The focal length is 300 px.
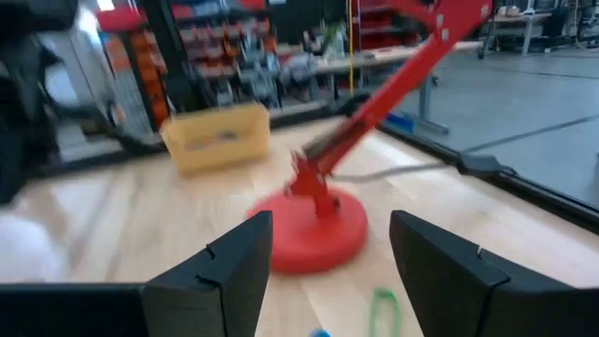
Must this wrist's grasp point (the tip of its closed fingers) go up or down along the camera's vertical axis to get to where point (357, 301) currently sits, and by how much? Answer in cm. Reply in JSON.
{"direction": "down", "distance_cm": 10.0}

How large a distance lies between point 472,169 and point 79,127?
0.45 meters

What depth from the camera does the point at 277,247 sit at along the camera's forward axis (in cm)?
31.2

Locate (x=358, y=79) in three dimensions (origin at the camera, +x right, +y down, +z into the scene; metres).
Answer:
(0.759, -1.184, 3.970)

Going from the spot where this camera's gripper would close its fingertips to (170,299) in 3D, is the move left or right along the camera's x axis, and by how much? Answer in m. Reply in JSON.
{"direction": "left", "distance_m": 0.028}

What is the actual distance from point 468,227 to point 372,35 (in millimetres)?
4214

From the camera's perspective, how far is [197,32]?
2.04 meters

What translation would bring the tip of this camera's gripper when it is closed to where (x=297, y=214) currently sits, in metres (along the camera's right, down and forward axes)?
(-0.015, 0.035, 0.252)

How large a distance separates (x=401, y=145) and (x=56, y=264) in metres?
0.56

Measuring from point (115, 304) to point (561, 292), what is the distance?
0.06 m

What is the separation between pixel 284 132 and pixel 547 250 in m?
0.55

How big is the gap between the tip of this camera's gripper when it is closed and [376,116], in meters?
0.19

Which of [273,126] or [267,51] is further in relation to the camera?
[267,51]

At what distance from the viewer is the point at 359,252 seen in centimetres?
32.7

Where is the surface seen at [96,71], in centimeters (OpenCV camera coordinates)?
(-307.4, -147.6, 453.5)

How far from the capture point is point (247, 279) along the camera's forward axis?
75 mm

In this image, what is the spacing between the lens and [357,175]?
48.7 cm

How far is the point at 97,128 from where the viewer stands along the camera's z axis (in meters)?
0.34

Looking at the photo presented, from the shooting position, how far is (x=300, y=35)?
132.91 inches

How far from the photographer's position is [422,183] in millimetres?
439

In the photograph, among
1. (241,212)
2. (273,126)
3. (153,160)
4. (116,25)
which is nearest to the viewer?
(241,212)

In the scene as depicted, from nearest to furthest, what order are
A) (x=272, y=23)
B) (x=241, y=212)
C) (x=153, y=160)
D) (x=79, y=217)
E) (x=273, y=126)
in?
(x=241, y=212) → (x=79, y=217) → (x=153, y=160) → (x=273, y=126) → (x=272, y=23)

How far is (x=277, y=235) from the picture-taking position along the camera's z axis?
0.33 meters

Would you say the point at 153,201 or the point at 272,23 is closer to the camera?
the point at 153,201

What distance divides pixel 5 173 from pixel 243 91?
2.00 m

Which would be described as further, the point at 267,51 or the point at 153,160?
the point at 267,51

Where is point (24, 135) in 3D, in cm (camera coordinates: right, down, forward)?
(-29.1, -3.6, 31.7)
